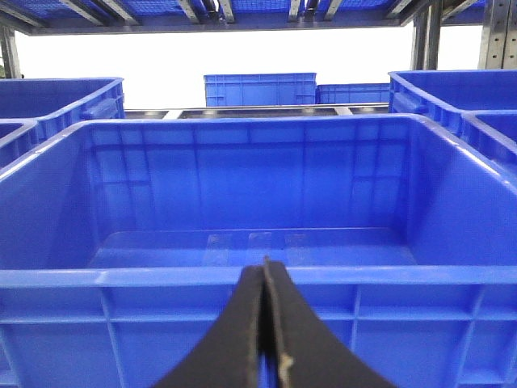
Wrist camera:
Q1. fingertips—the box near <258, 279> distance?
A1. My estimate: 1.8 cm.

